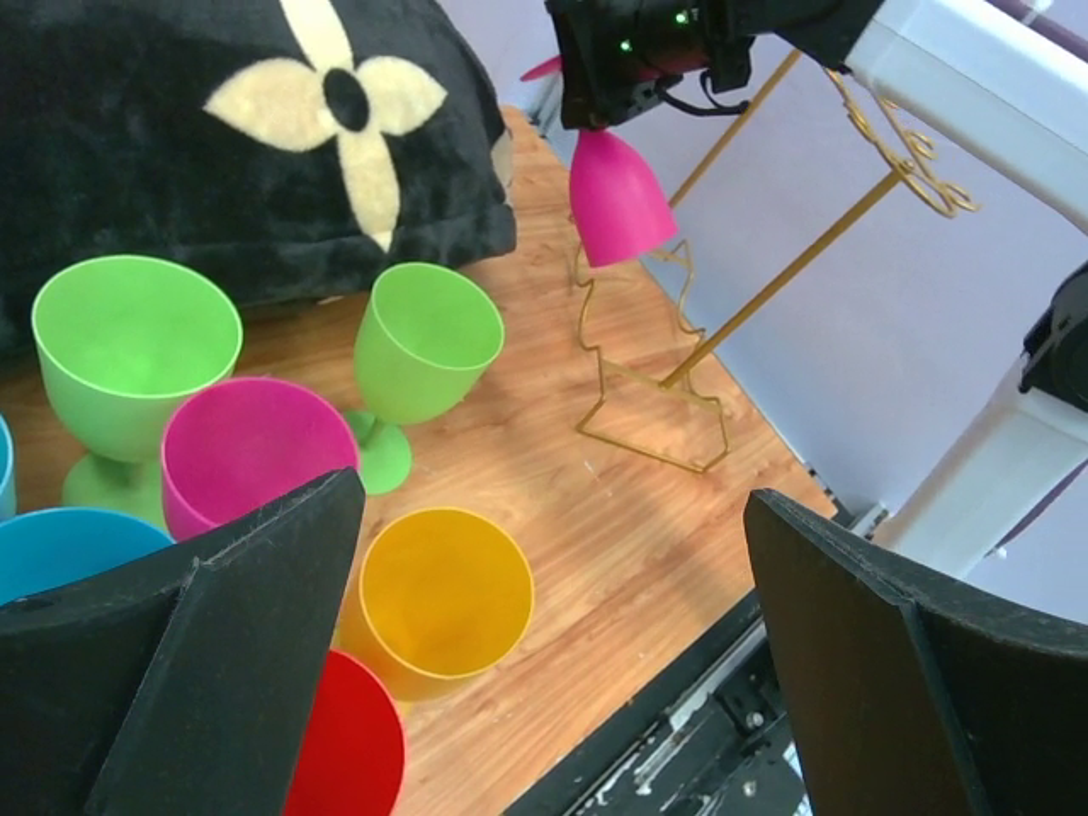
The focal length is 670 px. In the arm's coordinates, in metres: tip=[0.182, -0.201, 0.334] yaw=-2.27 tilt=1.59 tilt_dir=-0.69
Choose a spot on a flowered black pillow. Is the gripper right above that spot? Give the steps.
Flowered black pillow: at (289, 148)
Spot straight below the gripper: (349, 714)
Gap right in the image: about -0.114 m
Gap up in the image: about 0.280 m
Image right, in the arm's axes = (cos(yaw), sin(yaw)) = (cos(-2.27), sin(-2.27)) = (-0.644, -0.765)
Image up, in the arm's axes = (-sin(yaw), cos(yaw)) = (0.765, -0.644)
Move = gap right * image right + gap up * image up = -0.114 * (-0.644, -0.765) + 0.280 * (0.765, -0.644) = (0.288, -0.093) m
New position = tip + move = (0.182, -0.201) + (0.288, -0.093) = (0.470, -0.294) m
Distance to move = sqrt(0.288^2 + (-0.093)^2) = 0.303 m
Lined up (within 0.02 m)? 0.303 >= 0.02, so no
